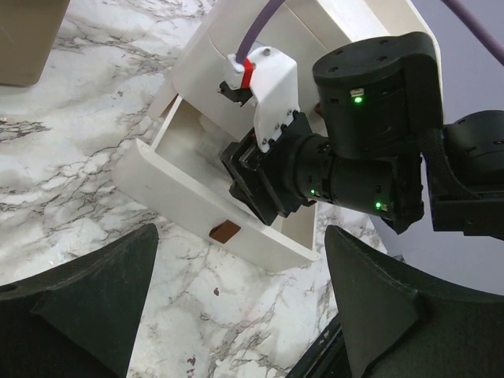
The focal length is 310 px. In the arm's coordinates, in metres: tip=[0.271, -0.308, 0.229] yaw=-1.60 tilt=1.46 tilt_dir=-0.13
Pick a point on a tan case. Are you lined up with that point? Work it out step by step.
Tan case: at (30, 23)
Where the gripper would land if it went straight down: (100, 303)
Offset right in the image ~ -0.131 m
Offset up in the image ~ 0.181 m
Image right, in the arm's axes = (cos(yaw), sin(yaw)) = (cos(-1.60), sin(-1.60)) = (-0.029, -1.000)
Image up, in the arm's axes = (-sin(yaw), cos(yaw)) = (1.000, -0.029)
Move = offset right * image right + offset up * image up = -0.131 * (-0.029, -1.000) + 0.181 * (1.000, -0.029) = (0.185, 0.126) m
Target = tip + move = (0.271, -0.308) + (0.185, 0.126) = (0.456, -0.182) m
Distance to move = sqrt(0.185**2 + 0.126**2) = 0.224 m
Lined up (within 0.02 m)? 0.224 >= 0.02, so no
